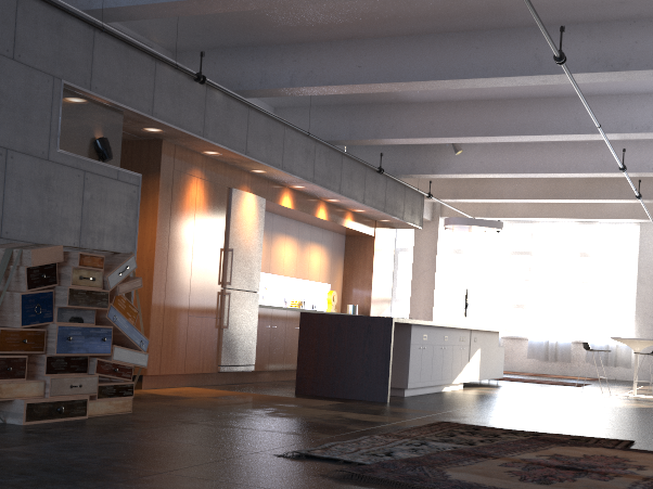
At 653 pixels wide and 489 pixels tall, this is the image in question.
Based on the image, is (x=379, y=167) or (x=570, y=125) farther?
(x=379, y=167)

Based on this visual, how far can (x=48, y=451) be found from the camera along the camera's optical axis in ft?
17.3

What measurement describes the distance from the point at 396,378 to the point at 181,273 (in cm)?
303

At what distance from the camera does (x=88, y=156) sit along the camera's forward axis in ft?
28.1

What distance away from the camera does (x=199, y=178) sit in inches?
439

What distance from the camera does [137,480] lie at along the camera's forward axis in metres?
4.55

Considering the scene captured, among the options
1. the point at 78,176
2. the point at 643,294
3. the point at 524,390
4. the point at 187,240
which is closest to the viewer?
the point at 78,176

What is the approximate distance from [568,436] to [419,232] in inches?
560

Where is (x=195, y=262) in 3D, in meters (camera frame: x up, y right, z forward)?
(-0.21, -1.52, 11.11)

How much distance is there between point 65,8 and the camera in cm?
791

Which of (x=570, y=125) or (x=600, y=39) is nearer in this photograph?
(x=600, y=39)

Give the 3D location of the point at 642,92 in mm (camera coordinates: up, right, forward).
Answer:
(1874, 3919, 12318)

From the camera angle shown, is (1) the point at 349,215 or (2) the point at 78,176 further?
(1) the point at 349,215

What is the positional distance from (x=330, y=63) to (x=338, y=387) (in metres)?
3.64

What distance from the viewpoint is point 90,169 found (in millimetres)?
8411

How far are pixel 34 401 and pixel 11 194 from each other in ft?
5.95

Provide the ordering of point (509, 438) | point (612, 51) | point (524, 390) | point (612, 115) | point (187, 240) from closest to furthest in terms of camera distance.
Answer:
point (509, 438) → point (612, 51) → point (187, 240) → point (612, 115) → point (524, 390)

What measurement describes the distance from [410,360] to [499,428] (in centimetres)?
353

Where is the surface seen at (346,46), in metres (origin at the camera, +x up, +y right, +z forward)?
(2.17, 0.21, 10.75)

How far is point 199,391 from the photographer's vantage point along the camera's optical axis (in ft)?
34.2

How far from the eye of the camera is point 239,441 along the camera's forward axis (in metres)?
6.32

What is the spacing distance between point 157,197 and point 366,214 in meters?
6.20

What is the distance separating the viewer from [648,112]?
12.3m
